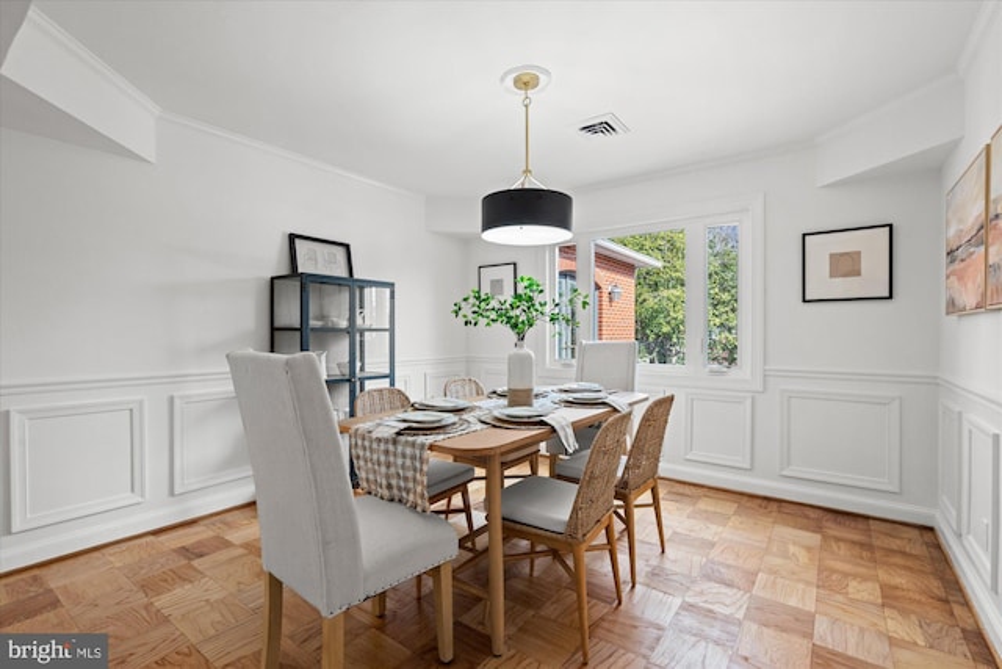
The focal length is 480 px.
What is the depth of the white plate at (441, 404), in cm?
238.6
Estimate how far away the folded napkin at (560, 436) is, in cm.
195.5
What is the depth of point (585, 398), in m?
2.50
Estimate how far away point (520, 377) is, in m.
2.40
